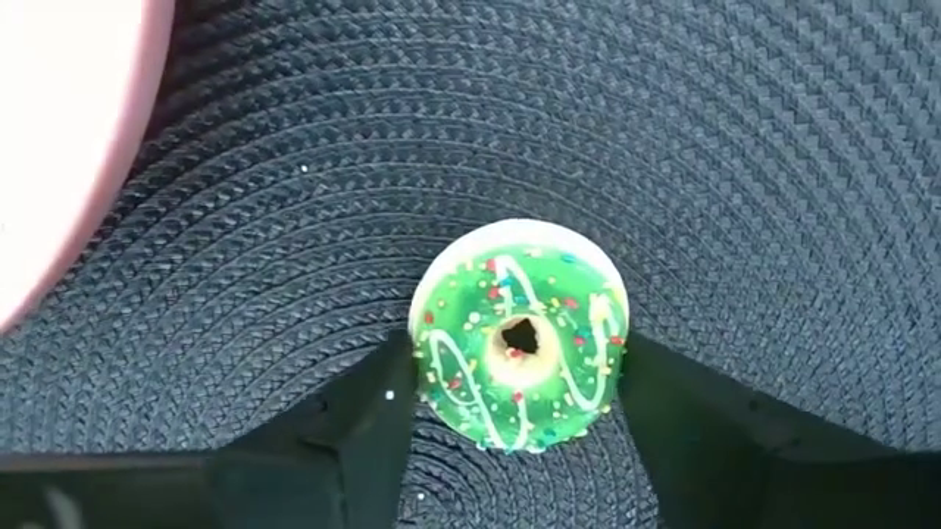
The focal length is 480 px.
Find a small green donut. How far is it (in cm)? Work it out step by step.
Pixel: (518, 313)
Edges: (497, 447), (535, 221)
Size in the image = √((535 - 497)² + (447 - 221)²) = 229 px
Physical size ≈ 4.9 cm
Distance = focal length × physical size / size in the image = 480 × 4.9 / 229 = 10.3 cm
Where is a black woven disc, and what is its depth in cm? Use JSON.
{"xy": [703, 130], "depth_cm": 10.5}
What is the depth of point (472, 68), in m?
0.103
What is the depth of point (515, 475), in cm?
12.7
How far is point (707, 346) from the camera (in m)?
0.117
